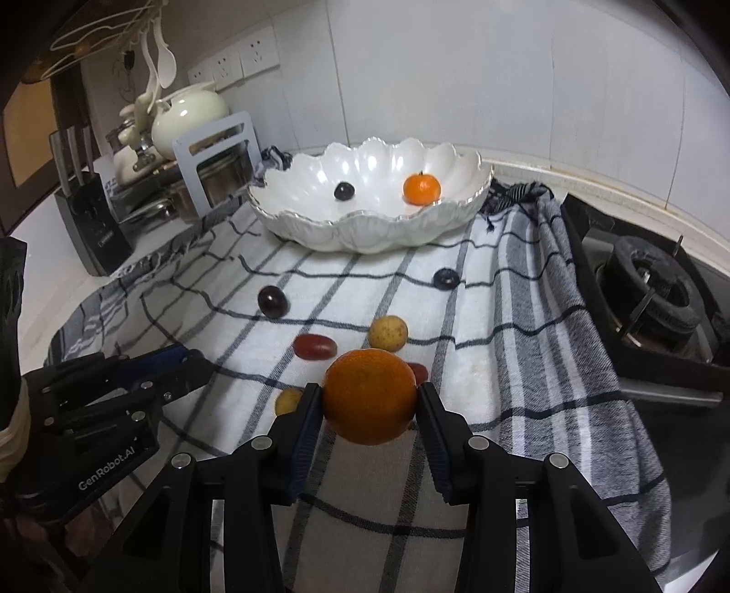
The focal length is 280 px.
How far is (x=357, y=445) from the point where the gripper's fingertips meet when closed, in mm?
46

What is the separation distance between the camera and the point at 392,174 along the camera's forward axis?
0.385m

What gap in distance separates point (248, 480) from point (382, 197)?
0.361 metres

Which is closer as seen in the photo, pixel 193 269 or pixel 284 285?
pixel 284 285

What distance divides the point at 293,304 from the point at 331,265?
0.059 m

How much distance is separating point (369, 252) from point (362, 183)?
192 millimetres

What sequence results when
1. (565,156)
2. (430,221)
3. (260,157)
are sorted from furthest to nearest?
1. (260,157)
2. (565,156)
3. (430,221)

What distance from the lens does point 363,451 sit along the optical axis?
0.487ft

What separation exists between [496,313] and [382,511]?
152mm

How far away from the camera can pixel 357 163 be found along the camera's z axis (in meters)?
0.389

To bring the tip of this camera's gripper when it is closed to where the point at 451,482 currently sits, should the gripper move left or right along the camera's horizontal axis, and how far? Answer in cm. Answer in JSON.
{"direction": "right", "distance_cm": 2.1}

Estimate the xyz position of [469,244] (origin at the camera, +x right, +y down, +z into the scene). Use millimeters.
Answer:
(100, -69, 262)

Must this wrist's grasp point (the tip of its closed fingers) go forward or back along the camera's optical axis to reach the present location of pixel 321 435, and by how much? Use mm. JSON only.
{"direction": "forward", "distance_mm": 28}

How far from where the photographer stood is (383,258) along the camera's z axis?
271 millimetres

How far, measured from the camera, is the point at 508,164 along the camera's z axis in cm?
34.9

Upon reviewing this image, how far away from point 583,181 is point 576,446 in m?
0.405

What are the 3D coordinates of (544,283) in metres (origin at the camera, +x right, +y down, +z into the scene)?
(0.143, -0.025, 0.197)

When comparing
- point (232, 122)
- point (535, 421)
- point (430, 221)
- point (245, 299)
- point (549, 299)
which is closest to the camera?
point (535, 421)

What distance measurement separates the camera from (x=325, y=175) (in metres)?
0.380

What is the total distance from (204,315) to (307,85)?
416 mm

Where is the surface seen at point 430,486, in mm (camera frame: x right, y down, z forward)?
(33, 93, 129)

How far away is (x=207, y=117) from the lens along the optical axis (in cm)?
33.7

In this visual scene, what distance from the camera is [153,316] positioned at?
0.259 m

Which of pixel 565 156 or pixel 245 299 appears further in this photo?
pixel 565 156

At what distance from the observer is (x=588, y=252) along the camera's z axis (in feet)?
0.775

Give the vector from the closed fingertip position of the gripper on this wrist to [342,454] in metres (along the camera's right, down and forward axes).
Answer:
(-0.017, 0.045, 0.019)

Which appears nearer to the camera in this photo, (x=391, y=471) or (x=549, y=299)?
(x=391, y=471)
